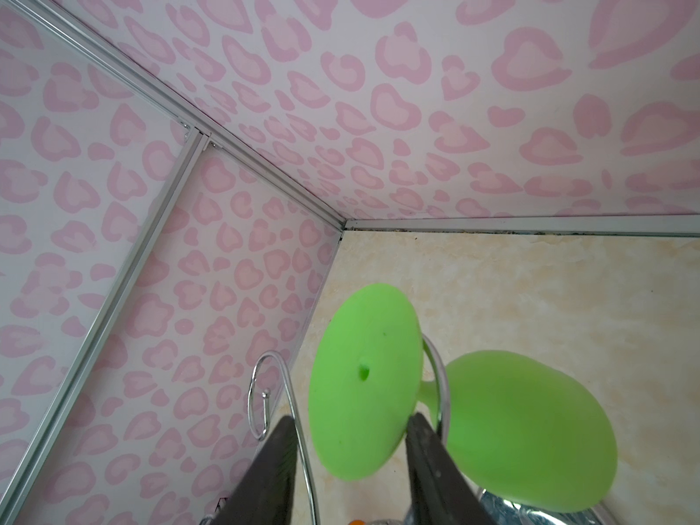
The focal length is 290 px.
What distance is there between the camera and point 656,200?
34.5 centimetres

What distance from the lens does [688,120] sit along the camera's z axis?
25.6 centimetres

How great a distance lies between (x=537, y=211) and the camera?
451 mm

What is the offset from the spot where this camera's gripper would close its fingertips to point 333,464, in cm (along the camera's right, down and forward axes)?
(-0.5, 2.1, 1.8)

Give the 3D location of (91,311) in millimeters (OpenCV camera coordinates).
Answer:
(-484, 86, 547)

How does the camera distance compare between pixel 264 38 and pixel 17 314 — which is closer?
pixel 264 38

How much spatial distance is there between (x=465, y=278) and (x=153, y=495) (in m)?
0.79

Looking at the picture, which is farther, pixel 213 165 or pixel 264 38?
pixel 213 165

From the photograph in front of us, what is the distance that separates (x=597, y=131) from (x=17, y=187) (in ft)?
2.65

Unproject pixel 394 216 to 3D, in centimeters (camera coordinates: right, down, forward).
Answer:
(10.3, -10.0, 68.4)

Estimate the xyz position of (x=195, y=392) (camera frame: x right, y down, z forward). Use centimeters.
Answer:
(-35.6, 28.1, 67.5)

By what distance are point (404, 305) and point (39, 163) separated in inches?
26.73

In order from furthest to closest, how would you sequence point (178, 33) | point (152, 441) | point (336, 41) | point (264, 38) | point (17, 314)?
point (152, 441)
point (17, 314)
point (178, 33)
point (264, 38)
point (336, 41)

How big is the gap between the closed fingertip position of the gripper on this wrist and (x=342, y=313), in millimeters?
47

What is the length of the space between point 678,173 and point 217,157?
0.73 metres

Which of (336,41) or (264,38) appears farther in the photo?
(264,38)

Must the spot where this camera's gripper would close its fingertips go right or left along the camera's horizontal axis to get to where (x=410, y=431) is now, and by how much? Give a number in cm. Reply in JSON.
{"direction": "right", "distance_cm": 1.9}

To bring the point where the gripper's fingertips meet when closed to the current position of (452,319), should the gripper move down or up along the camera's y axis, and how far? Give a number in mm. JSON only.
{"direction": "down", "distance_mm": 36}

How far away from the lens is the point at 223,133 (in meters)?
0.63

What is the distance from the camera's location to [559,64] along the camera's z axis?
258 millimetres

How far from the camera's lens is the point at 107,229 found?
0.55 metres

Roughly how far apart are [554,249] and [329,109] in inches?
14.68

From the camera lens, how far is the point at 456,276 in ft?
1.65

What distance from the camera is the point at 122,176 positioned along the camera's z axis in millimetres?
553

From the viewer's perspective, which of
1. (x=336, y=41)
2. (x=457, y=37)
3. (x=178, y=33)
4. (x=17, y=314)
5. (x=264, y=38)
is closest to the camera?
(x=457, y=37)

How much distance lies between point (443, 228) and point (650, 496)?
410mm

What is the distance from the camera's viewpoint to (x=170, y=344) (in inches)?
24.96
